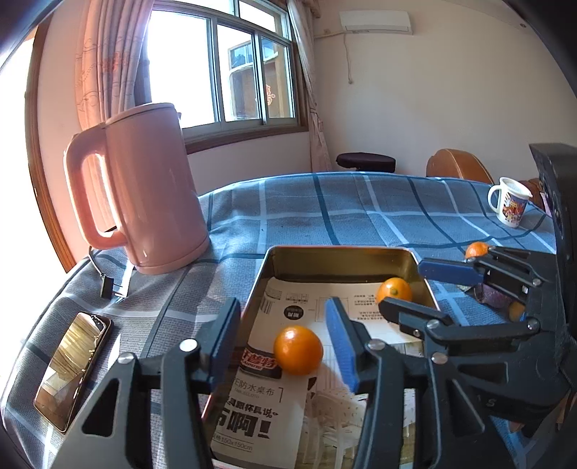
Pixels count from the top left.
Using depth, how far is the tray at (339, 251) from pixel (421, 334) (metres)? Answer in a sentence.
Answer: The direct distance between the tray at (339, 251) and pixel (421, 334) works out to 0.129 metres.
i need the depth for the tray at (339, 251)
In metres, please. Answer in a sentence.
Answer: The estimated depth of the tray at (339, 251) from the camera is 0.219 metres.
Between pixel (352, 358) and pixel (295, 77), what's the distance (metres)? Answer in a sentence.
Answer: Pixel (352, 358) and pixel (295, 77) are 2.499 metres apart.
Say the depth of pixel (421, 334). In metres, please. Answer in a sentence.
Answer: From the viewpoint of this photo, pixel (421, 334) is 0.100 metres away.
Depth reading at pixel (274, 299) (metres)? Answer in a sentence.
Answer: The depth of pixel (274, 299) is 0.219 metres.
